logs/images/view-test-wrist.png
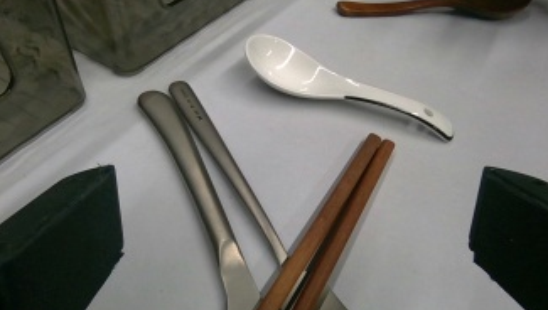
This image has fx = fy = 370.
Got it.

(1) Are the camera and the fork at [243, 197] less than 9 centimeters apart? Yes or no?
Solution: no
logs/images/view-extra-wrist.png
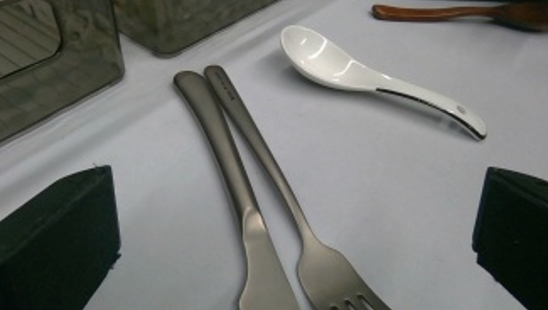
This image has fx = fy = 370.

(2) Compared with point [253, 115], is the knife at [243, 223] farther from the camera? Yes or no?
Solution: no
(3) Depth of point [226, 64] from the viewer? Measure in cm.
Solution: 23.4 centimeters
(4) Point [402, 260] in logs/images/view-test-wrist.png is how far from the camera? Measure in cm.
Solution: 16.4 centimeters
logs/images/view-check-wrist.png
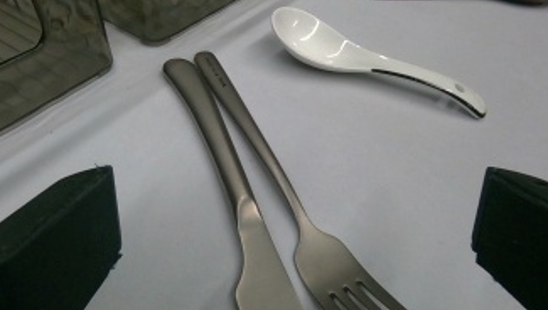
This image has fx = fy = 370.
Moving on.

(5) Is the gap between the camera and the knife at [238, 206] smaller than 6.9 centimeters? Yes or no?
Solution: no
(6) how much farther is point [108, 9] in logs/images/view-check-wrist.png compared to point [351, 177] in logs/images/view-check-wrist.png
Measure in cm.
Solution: 5.1 centimeters
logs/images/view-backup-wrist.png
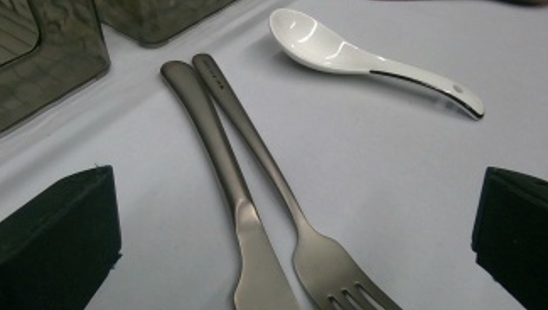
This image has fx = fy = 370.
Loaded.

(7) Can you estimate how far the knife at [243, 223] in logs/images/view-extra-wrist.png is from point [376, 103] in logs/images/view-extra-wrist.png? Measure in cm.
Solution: 12.2 centimeters
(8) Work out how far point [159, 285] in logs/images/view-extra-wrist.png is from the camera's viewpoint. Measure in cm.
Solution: 13.3 centimeters
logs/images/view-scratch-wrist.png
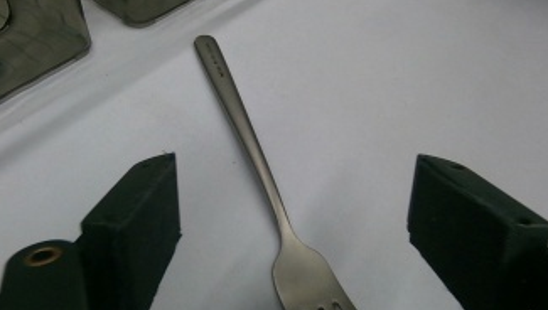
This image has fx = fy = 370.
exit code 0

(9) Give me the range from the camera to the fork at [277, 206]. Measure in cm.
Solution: 15.3 centimeters
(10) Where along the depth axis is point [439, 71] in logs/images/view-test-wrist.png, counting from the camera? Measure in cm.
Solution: 26.7 centimeters
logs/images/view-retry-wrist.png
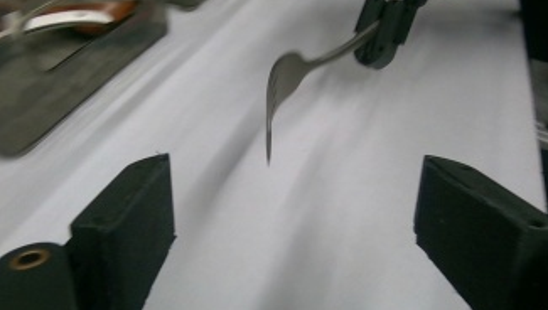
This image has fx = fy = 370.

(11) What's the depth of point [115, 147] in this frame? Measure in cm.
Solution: 19.5 centimeters
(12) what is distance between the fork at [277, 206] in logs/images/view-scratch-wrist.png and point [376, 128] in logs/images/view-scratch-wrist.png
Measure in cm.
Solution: 7.3 centimeters
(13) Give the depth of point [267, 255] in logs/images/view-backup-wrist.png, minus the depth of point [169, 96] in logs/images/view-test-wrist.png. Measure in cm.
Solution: -7.3 centimeters
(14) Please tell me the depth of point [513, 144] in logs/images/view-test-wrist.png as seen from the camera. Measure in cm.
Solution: 22.6 centimeters
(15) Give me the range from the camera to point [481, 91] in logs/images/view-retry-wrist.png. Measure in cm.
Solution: 26.0 centimeters
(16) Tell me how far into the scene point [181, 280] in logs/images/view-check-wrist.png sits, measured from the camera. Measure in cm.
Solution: 13.1 centimeters
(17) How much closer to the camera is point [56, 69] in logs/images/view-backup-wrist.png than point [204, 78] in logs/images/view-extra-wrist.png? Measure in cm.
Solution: 4.6 centimeters
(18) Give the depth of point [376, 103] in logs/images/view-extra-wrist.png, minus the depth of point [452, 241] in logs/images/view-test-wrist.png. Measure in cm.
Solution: 5.2 centimeters
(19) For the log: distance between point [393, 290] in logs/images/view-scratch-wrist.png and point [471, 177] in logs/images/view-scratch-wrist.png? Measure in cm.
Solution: 7.5 centimeters
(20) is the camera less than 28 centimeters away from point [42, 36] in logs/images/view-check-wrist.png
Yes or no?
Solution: yes
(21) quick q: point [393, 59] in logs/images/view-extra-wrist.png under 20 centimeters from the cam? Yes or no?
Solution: no
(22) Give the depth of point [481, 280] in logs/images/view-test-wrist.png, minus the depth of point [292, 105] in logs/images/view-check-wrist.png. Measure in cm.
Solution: -3.7 centimeters
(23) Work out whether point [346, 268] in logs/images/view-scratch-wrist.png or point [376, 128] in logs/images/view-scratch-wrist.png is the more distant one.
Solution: point [376, 128] in logs/images/view-scratch-wrist.png
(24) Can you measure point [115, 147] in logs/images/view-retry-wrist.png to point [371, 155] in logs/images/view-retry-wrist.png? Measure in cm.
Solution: 14.3 centimeters
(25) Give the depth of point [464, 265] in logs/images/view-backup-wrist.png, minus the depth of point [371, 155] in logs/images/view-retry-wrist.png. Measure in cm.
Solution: -6.2 centimeters
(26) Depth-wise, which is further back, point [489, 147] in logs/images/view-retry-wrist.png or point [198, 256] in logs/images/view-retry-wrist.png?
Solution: point [489, 147] in logs/images/view-retry-wrist.png
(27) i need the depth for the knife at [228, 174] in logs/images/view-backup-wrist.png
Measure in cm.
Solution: 16.0 centimeters
